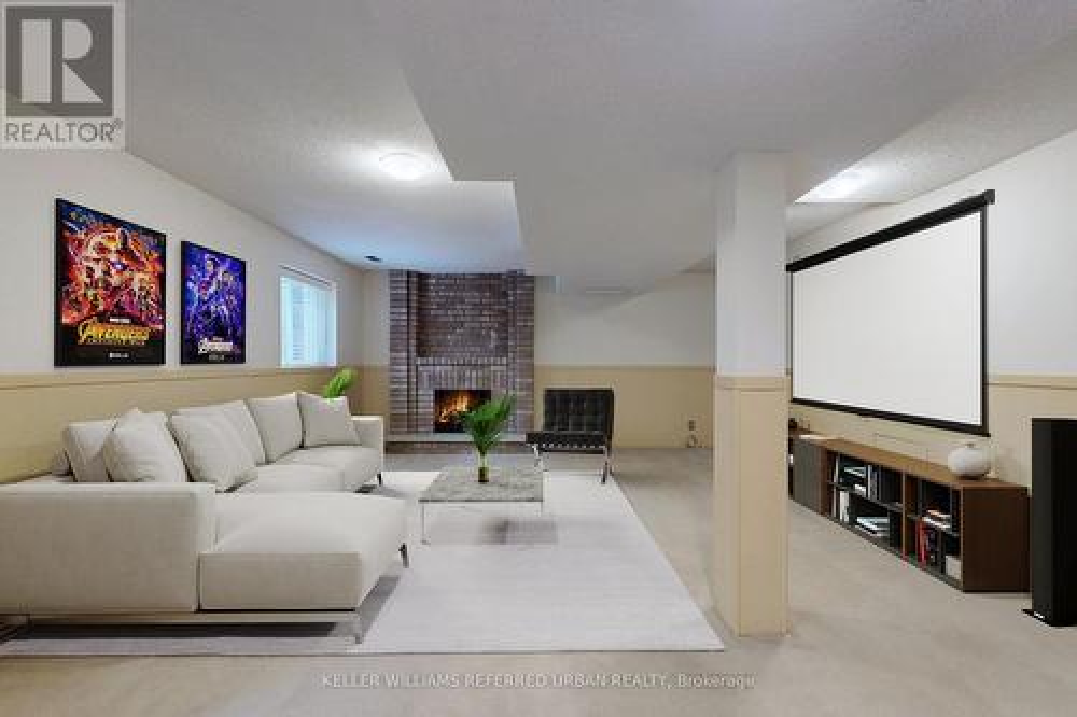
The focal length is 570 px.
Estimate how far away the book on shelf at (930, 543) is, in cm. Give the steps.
Edges: (930, 525), (928, 568)
True size ≈ 25.9 cm
Apparent size = √((930 − 928)² + (568 − 525)²) = 43 px
Depth = focal length × true size ÷ apparent size = 570 × 25.9 ÷ 43 = 343.3 cm
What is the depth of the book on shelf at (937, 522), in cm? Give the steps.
Edges: (922, 516), (955, 526)
True size ≈ 19.7 cm
Apparent size = √((955 − 922)² + (526 − 516)²) = 34 px
Depth = focal length × true size ÷ apparent size = 570 × 19.7 ÷ 34 = 330.3 cm
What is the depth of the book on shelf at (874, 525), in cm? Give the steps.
Edges: (856, 525), (889, 525)
True size ≈ 23.4 cm
Apparent size = 889 − 856 = 33 px
Depth = focal length × true size ÷ apparent size = 570 × 23.4 ÷ 33 = 404.2 cm
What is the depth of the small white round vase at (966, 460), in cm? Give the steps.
Edges: (946, 462), (992, 462)
True size ≈ 26.8 cm
Apparent size = 992 − 946 = 46 px
Depth = focal length × true size ÷ apparent size = 570 × 26.8 ÷ 46 = 332.1 cm
